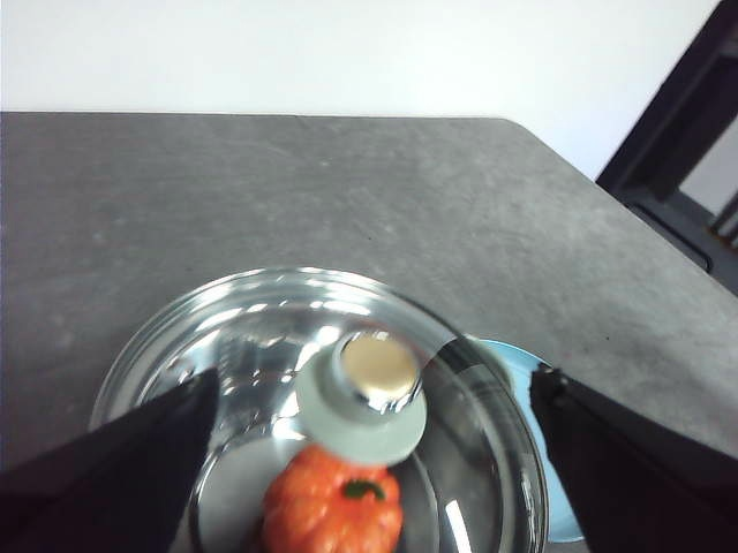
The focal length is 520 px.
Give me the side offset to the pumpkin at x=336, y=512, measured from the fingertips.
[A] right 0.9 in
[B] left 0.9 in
B
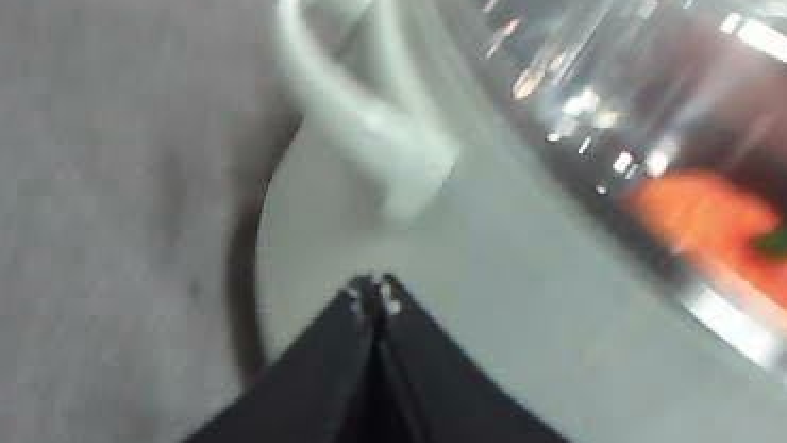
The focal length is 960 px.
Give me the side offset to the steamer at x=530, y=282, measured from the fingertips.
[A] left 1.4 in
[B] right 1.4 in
B
